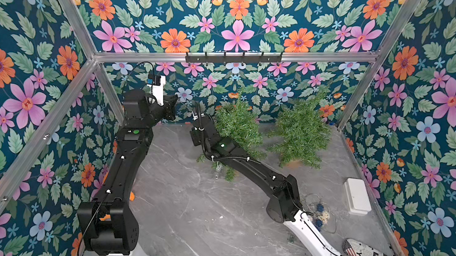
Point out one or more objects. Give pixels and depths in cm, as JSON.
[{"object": "black hook rail", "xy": [190, 59], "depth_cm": 93.3}]
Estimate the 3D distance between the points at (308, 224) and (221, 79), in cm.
71.9
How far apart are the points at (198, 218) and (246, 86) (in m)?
0.644
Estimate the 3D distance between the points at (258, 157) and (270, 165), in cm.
13.1
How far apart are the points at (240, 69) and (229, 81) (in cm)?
8.1
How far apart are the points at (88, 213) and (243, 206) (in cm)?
62.2
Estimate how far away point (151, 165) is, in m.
1.071
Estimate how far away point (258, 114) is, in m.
1.216
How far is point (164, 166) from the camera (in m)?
1.067
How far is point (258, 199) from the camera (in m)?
0.954
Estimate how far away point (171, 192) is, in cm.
97.6
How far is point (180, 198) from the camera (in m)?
0.962
